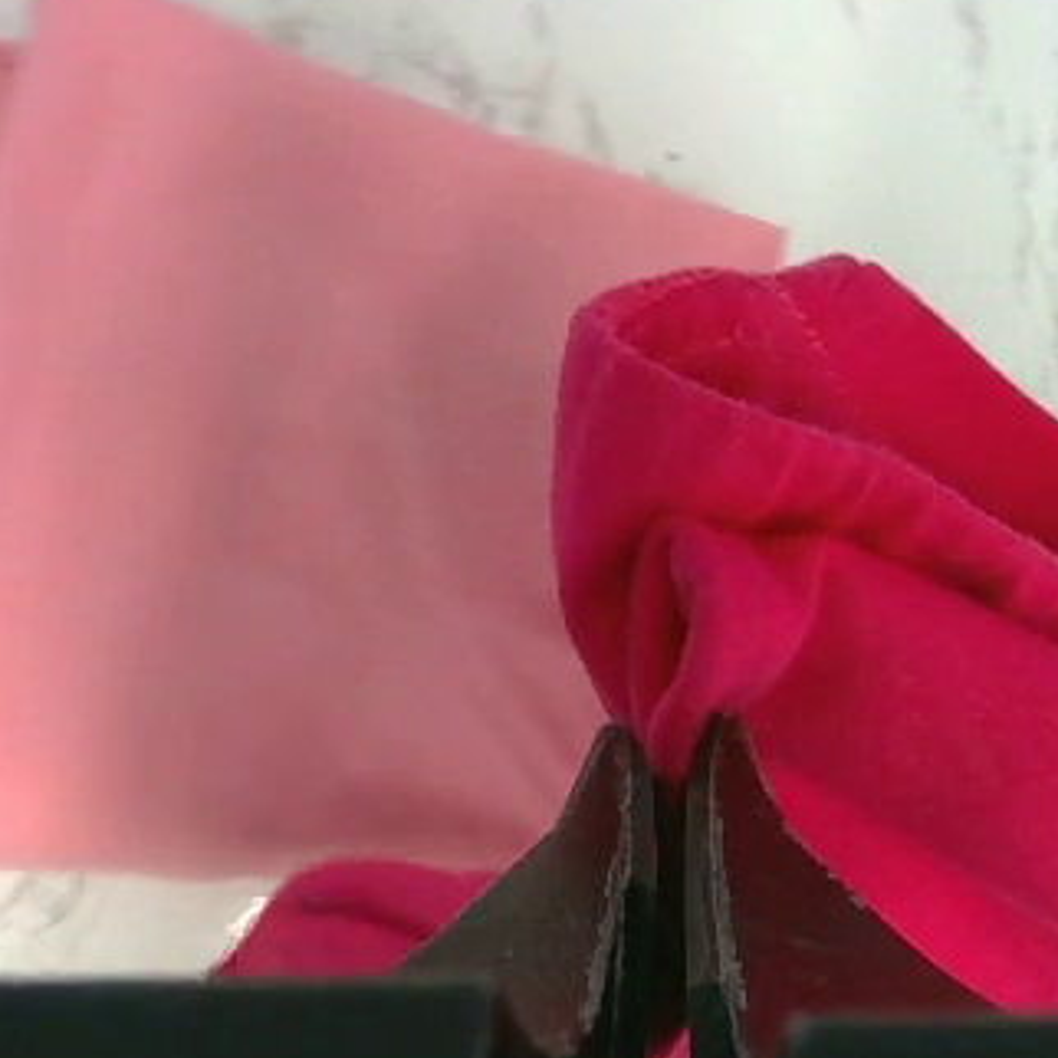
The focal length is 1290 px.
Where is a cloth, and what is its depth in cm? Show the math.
Position in the image: (198, 596)
Edges: (83, 867), (378, 90)
Size in pixels = sqrt((378 - 83)**2 + (867 - 90)**2) = 831 px
Actual size ~ 20.8 cm
Depth = focal length * actual size / size in pixels = 1290 * 20.8 / 831 = 32.3 cm
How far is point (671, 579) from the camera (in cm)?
13.1
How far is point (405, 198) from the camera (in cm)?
33.6
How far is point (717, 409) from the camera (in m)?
0.13
